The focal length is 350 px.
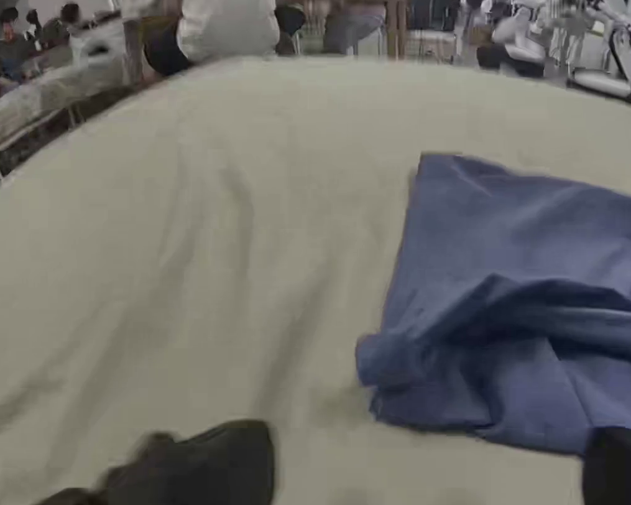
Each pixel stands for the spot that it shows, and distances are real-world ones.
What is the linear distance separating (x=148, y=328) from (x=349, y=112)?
39.4 cm

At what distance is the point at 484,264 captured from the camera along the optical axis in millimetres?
203

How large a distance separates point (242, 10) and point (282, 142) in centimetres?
116.8

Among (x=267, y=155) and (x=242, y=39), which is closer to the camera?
(x=267, y=155)

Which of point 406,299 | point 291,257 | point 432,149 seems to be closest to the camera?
point 406,299

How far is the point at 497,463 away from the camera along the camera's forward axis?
11.9cm

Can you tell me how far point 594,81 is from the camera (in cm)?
193.2

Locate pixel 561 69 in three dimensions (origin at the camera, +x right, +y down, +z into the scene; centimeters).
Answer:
(228.2, -192.1, 262.2)

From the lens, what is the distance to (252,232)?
0.27 metres

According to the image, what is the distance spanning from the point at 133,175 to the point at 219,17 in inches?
45.01

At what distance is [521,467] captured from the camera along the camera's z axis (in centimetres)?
11.4

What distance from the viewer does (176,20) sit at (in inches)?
49.48

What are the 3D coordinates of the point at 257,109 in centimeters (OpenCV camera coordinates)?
(-10.0, -21.9, 53.0)

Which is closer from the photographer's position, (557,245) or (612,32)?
(557,245)

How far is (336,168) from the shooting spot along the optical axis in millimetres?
338

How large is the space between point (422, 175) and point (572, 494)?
0.840 ft

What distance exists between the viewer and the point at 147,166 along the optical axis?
0.40 metres

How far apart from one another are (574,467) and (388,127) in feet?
1.34

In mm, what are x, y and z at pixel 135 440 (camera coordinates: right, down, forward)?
(-95, 86, 148)

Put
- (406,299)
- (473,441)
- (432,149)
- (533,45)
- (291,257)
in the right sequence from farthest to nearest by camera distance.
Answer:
(533,45), (432,149), (291,257), (406,299), (473,441)

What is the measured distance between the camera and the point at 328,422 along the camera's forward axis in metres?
0.15

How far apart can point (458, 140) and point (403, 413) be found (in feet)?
1.14

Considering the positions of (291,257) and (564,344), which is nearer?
(564,344)
